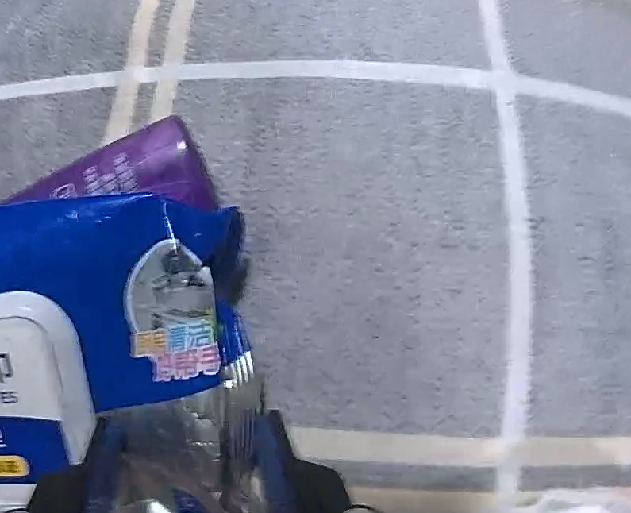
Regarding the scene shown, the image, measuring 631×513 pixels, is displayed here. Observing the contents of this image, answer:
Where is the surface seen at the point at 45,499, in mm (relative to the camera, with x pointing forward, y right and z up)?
(70, -47, -44)

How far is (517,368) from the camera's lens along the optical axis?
12.8 centimetres

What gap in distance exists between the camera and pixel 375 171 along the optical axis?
0.146 meters

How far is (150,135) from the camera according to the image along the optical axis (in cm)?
11.7

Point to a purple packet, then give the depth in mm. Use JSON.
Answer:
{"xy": [135, 166], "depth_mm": 113}

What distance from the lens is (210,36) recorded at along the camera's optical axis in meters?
0.161

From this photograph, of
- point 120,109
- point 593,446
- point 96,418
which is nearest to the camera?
point 96,418

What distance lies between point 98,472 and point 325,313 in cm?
7.3

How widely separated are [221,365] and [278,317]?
3.4 cm

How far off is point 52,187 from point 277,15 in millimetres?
103

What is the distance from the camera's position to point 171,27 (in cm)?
16.3

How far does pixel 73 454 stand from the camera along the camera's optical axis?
0.097 m

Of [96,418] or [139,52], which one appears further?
[139,52]

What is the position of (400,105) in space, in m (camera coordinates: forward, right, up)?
(0.152, 0.029, 0.048)

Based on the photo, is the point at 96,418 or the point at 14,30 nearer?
the point at 96,418

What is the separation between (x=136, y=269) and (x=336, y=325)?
2.28 inches

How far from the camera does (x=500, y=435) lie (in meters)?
0.123

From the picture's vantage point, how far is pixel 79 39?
163mm
